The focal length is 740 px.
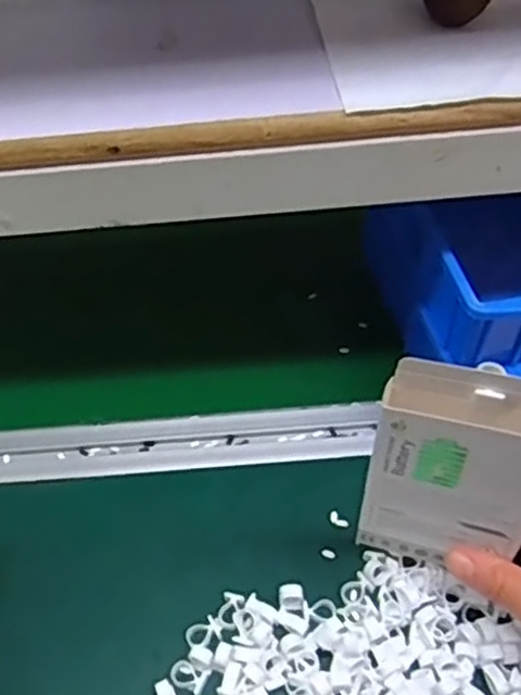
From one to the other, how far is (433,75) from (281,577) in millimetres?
280

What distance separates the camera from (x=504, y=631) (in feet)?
1.298

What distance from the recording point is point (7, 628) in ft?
1.334

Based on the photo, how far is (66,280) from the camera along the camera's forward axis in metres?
0.667

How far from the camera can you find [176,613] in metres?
0.413

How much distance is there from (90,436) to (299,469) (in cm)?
14.4

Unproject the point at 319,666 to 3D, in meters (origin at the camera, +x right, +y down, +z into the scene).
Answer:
(0.029, 0.164, 0.392)

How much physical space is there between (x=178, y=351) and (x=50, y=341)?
0.120 meters

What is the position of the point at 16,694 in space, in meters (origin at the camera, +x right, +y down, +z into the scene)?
(-0.130, 0.184, 0.389)

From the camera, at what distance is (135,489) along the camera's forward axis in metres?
0.458

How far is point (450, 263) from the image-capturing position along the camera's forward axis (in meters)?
0.427

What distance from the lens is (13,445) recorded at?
496 millimetres

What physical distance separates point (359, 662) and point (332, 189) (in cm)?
35.6

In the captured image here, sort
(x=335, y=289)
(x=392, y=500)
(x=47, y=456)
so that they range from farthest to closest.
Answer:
(x=335, y=289) > (x=47, y=456) > (x=392, y=500)

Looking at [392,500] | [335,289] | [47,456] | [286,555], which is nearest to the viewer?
[392,500]

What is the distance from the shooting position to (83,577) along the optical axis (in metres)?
0.424

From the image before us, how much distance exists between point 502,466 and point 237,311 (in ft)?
1.191

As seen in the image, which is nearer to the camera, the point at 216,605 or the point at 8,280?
the point at 216,605

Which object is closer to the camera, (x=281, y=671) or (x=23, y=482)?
(x=281, y=671)

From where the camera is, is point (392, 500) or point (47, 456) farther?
point (47, 456)

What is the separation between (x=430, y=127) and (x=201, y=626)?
0.285m

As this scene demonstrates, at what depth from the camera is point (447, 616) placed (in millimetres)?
406

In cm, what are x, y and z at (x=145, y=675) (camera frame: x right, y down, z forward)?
(-6.2, 17.3, 39.3)
